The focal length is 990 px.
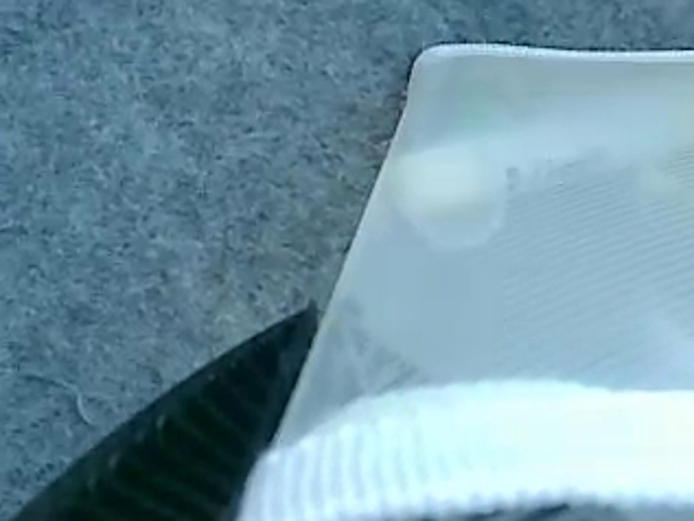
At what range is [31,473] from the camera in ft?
0.884

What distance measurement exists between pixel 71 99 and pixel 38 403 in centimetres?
8.1

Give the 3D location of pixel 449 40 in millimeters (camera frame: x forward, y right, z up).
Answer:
(264, 28, 59)

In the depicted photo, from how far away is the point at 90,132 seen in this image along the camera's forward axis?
25.9 cm

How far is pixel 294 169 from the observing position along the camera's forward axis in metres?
0.264

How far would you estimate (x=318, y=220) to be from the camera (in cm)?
26.6

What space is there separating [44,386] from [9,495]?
0.101 ft

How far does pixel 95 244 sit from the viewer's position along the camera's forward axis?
0.263 m

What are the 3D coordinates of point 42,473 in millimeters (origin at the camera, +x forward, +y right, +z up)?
(270, -81, -57)

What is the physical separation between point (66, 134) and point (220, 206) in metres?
0.044

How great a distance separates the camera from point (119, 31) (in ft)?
0.842

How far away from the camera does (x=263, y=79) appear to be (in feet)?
0.855

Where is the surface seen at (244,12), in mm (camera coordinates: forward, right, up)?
(258, -27, 66)

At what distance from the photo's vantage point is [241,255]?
266 mm

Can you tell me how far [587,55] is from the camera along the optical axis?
10.42 inches
